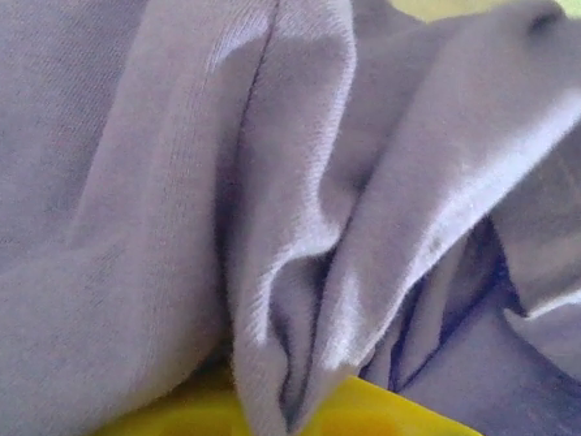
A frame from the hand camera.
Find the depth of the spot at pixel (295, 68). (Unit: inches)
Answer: approx. 2.6 inches
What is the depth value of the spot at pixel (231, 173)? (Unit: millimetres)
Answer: approx. 70 millimetres
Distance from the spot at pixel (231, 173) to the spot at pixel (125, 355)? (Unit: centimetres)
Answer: approx. 2.8 centimetres
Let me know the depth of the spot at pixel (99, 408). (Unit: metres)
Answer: approx. 0.065 metres
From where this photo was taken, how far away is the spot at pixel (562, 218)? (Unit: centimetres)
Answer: approx. 12.6 centimetres
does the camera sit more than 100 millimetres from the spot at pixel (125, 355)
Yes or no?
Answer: no
